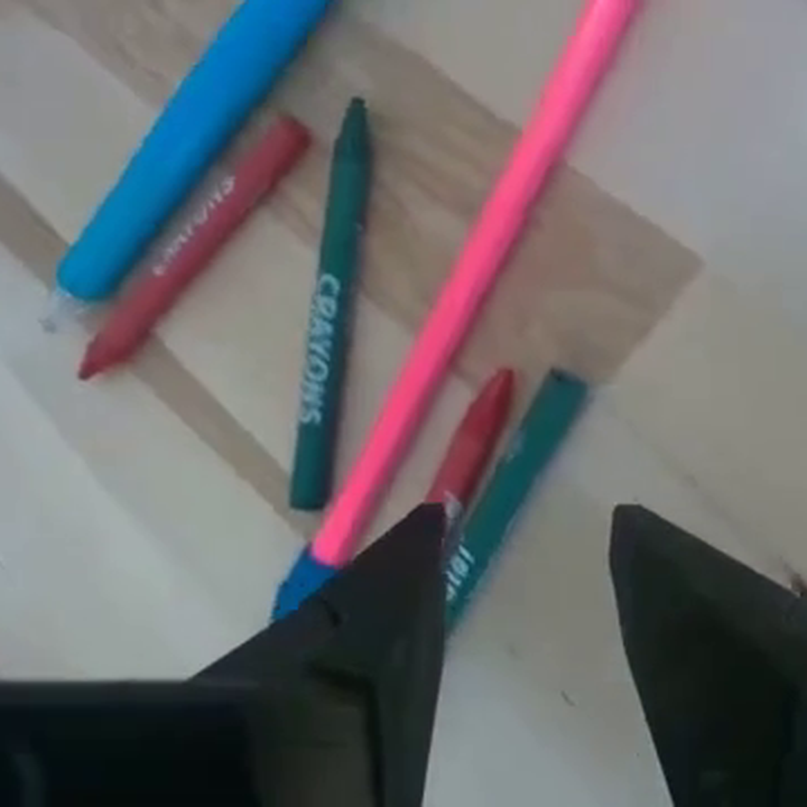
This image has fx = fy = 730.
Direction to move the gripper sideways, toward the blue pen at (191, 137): left.
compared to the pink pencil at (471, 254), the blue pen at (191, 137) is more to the left in this shot.
